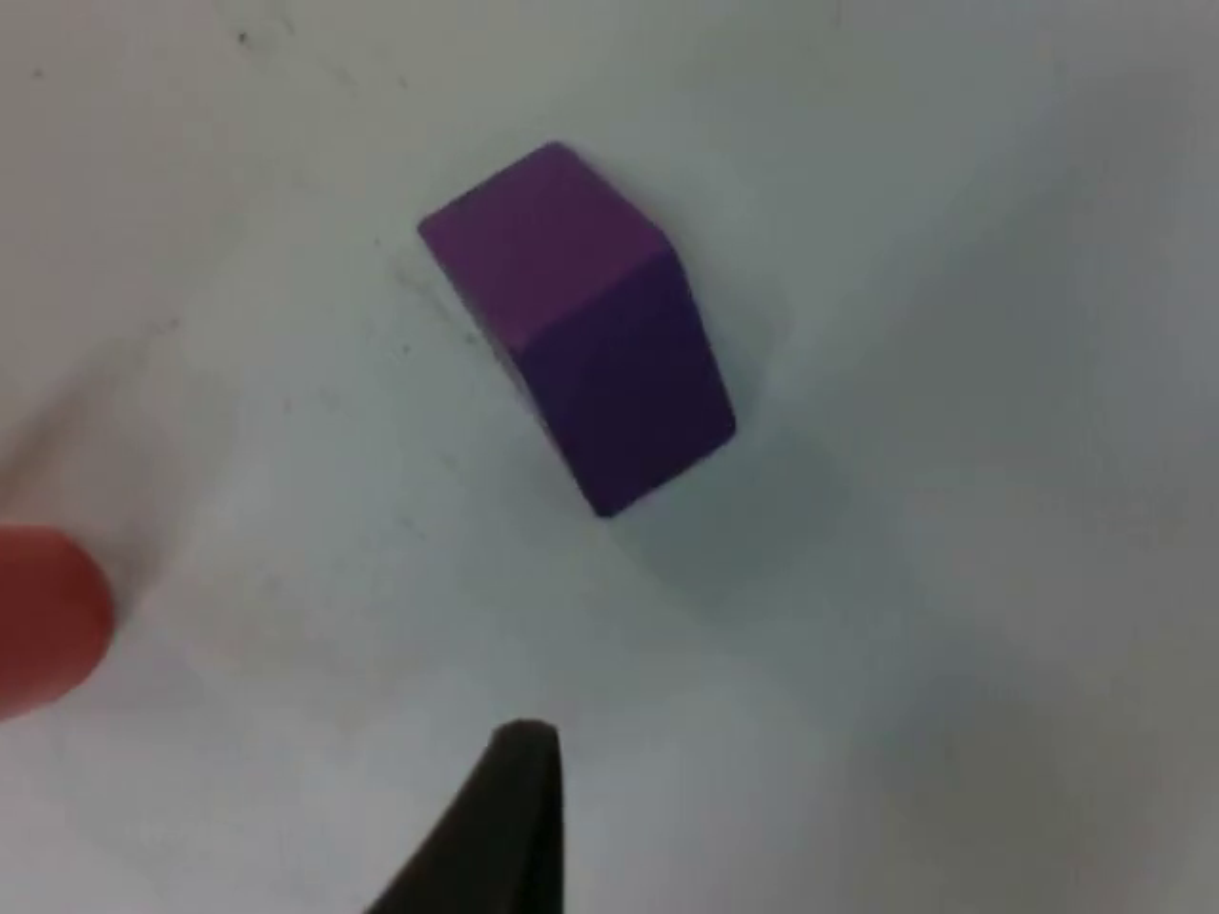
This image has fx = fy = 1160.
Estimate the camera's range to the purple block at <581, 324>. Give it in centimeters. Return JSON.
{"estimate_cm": 16.9}
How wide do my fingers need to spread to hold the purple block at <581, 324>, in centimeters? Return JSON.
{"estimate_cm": 3.0}
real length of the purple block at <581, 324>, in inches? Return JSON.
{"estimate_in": 2.3}
